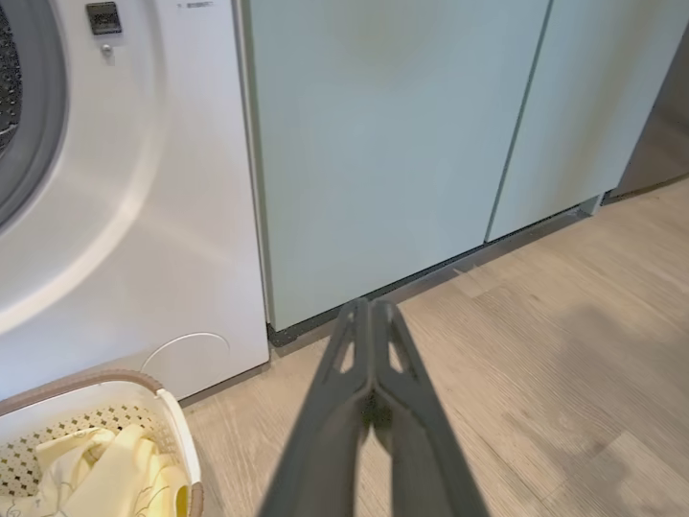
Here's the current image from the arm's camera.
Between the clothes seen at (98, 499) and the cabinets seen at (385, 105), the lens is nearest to the clothes.
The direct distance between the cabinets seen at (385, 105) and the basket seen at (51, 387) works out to 46.0 centimetres.
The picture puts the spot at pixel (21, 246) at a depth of 41.6 centimetres.
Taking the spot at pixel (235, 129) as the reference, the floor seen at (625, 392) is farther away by 25.2 centimetres.
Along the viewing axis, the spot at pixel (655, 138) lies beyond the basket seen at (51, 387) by 49.6 centimetres.
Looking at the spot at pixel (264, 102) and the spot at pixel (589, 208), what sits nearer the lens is the spot at pixel (264, 102).
